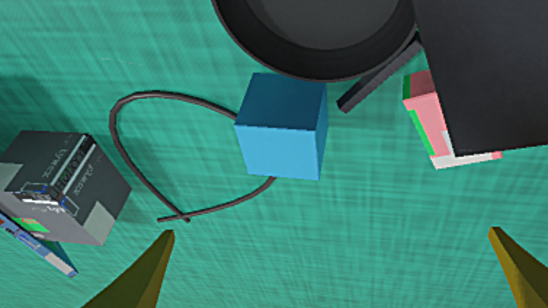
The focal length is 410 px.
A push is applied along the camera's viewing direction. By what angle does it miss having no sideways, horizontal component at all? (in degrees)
53 degrees

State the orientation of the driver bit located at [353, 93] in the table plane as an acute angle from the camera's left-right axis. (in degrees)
61 degrees

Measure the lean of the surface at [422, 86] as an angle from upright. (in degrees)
0 degrees

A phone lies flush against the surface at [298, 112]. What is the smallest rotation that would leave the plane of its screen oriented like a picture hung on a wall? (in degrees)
0 degrees

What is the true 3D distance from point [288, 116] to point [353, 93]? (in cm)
3.4 cm

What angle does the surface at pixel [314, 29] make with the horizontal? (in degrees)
0 degrees

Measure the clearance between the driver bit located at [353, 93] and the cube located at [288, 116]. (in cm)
0.5 cm

